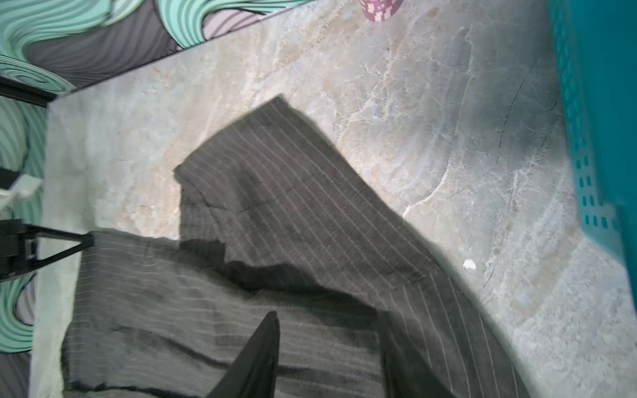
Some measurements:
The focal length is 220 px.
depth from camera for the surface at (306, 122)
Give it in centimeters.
23.8 cm

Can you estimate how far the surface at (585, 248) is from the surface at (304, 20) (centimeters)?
30.8 cm

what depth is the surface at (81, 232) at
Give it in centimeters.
41.5 cm

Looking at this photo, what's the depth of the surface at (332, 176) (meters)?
0.223 m

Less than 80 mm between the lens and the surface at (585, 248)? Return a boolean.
false

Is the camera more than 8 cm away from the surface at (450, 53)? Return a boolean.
true

